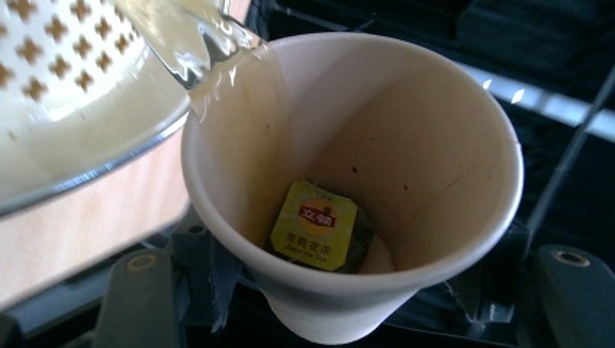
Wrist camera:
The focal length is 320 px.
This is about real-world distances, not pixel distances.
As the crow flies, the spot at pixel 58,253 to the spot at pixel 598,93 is 2.0 metres.
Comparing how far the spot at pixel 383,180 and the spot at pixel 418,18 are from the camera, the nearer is the spot at pixel 383,180.
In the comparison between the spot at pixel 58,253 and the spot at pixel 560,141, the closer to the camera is the spot at pixel 58,253.
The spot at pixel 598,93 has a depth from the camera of 1.4 metres.
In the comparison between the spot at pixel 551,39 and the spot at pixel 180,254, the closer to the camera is the spot at pixel 180,254.
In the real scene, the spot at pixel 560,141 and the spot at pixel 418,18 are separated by 0.9 metres, point to point.
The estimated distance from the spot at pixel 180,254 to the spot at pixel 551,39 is 1.9 metres.
